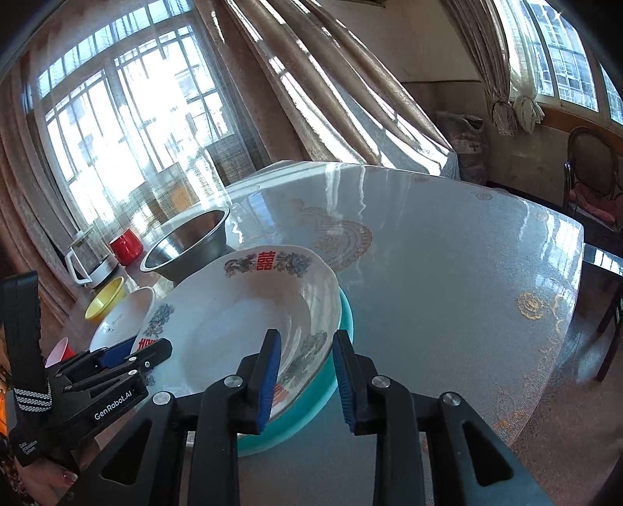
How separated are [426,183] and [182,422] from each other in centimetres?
41.4

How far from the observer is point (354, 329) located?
0.179m

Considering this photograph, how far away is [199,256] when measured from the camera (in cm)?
31.1

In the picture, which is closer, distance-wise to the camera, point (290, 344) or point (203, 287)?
point (290, 344)

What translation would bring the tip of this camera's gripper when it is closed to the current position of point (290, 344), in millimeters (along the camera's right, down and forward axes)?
(-13, 18, 44)

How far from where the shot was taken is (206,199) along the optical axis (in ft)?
2.564

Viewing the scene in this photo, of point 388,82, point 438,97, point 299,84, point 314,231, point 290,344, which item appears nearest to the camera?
point 290,344

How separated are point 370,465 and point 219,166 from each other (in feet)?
3.945

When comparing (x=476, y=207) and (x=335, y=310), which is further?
(x=476, y=207)

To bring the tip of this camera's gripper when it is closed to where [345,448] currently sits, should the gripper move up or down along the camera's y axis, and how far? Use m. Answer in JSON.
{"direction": "down", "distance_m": 0.067}

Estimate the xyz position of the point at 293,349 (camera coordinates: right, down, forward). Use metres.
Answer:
(-0.010, 0.056, 0.166)

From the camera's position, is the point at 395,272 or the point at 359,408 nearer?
the point at 359,408

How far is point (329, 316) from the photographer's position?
14.6cm

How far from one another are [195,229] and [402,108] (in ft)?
4.046

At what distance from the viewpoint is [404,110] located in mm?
1001

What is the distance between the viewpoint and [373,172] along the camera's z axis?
44.4cm

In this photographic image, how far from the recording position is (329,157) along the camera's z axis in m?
0.905

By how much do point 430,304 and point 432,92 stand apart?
7.499ft

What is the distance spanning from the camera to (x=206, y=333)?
8.14 inches

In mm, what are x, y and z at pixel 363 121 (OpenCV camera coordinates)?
(262, -688, 921)

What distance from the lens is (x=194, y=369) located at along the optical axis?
17.7 cm

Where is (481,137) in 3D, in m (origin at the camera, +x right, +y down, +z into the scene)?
(1.333, -1.021, 1.247)

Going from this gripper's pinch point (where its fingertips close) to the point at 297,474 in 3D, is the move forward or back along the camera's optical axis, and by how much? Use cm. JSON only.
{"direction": "back", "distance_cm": 2.5}

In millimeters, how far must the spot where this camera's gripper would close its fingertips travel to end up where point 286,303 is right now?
72

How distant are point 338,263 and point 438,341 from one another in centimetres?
13.3

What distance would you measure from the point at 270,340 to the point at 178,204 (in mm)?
1138

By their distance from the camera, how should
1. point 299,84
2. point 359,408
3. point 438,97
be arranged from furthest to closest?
point 438,97 → point 299,84 → point 359,408
